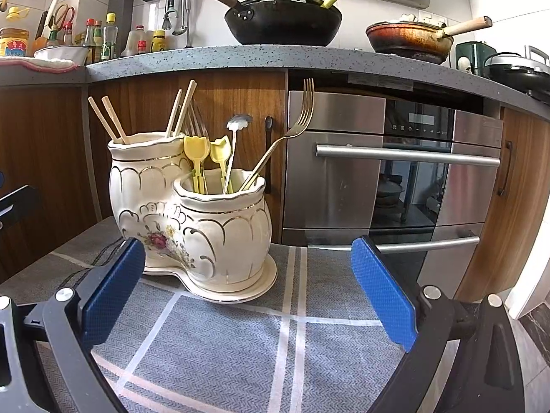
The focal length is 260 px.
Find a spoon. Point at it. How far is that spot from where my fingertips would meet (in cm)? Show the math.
Where the fingertips would meet: at (247, 240), depth ≈ 12.9 cm
Spoon: at (219, 152), depth ≈ 26.2 cm
Ahead = object depth - fingertip depth = 26.2 - 12.9 = 13.3 cm
Right of the fingertips ≈ -2.8 cm
Down from the fingertips ≈ -5.3 cm
Distance = √(ahead² + right² + down²) = √(13.3² + (-2.8)² + (-5.3)²) = 14.6 cm
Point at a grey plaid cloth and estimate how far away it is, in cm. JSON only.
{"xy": [301, 360], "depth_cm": 16.0}
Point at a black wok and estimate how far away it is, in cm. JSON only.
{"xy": [273, 16], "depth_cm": 57.8}
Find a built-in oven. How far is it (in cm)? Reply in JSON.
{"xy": [400, 173], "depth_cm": 48.3}
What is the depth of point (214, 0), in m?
0.94
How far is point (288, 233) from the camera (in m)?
0.55
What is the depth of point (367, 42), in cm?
91.9
